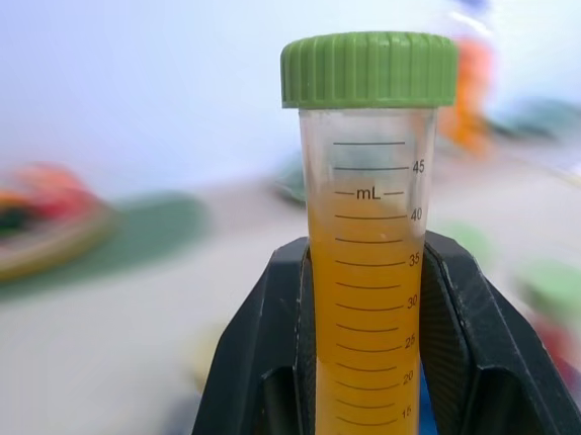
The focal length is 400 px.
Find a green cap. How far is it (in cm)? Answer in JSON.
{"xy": [354, 70], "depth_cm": 6.6}
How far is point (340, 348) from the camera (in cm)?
8.6
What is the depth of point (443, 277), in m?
0.074
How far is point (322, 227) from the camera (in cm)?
8.1
